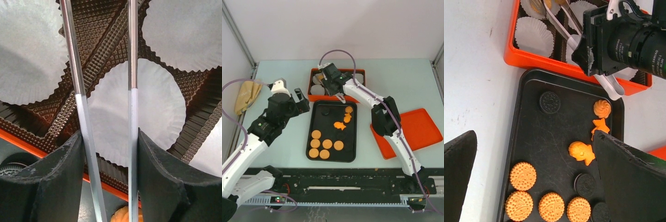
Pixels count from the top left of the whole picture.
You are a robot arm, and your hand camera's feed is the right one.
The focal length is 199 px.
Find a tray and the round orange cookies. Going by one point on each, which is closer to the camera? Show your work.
Tray: pixel (550, 134), depth ≈ 39.0 cm
Round orange cookies: pixel (523, 175), depth ≈ 34.6 cm
Depths: 34.6 < 39.0
Closer: round orange cookies
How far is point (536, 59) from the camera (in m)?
0.357
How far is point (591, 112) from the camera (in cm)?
43.1
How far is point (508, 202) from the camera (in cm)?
32.9
